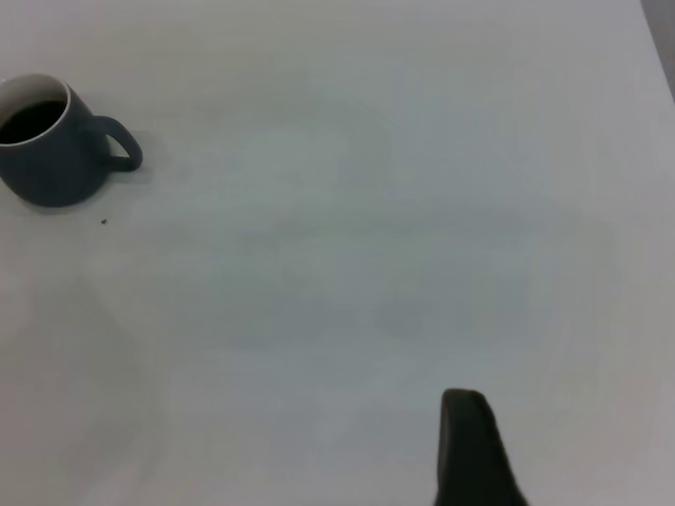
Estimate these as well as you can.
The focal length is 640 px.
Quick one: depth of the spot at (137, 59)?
65.6 cm
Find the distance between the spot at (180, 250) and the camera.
54.8 cm
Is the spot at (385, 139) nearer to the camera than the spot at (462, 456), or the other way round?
The spot at (462, 456)
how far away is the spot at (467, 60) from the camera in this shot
64.1 cm
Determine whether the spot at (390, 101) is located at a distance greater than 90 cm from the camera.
No
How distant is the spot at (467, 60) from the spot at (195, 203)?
30.4 cm
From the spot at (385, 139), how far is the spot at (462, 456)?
51.6 cm
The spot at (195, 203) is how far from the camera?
57.1 cm
